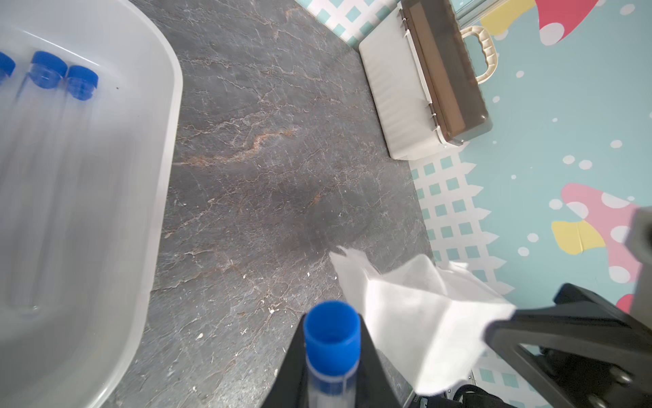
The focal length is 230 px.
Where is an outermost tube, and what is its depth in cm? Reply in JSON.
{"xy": [331, 325], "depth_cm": 6.8}
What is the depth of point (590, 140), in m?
0.47
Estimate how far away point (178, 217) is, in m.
0.20
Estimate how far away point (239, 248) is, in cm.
23.7
